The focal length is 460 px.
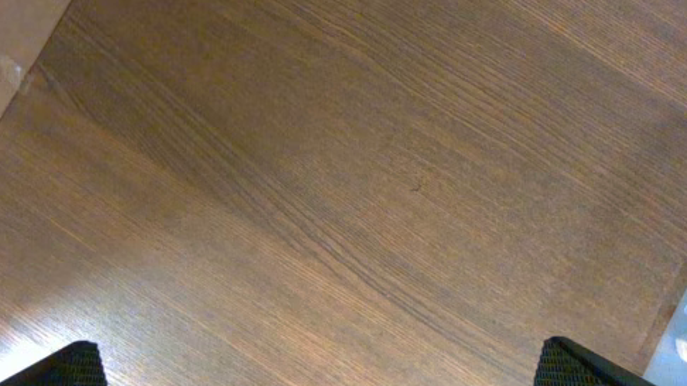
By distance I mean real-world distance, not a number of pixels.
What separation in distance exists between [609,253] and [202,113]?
0.371 m

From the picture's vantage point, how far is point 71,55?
16.28 inches

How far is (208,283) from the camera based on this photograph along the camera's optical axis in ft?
1.316

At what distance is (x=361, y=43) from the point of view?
0.406m

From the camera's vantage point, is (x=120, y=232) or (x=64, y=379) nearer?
(x=64, y=379)

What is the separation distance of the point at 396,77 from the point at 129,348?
1.112 feet

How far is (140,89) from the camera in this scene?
0.410 metres

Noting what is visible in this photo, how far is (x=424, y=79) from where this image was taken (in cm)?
40.3

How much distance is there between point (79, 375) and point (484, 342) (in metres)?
0.363

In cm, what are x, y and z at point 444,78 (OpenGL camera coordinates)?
(8.7, 9.9, -40.3)

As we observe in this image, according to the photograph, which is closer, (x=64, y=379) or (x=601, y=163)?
(x=64, y=379)

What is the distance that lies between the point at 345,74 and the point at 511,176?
16.7 cm

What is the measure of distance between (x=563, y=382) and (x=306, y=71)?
0.358 m

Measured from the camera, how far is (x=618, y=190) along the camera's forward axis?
394mm

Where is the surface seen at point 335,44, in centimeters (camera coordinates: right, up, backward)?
(-0.7, 13.1, -40.7)

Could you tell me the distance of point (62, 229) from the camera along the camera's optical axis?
40.7cm

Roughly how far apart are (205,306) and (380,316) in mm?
155

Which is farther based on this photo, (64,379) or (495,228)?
(495,228)

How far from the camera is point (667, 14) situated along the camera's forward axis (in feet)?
1.311

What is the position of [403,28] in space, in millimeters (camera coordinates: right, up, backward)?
(52, 143, -406)

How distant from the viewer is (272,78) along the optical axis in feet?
1.336
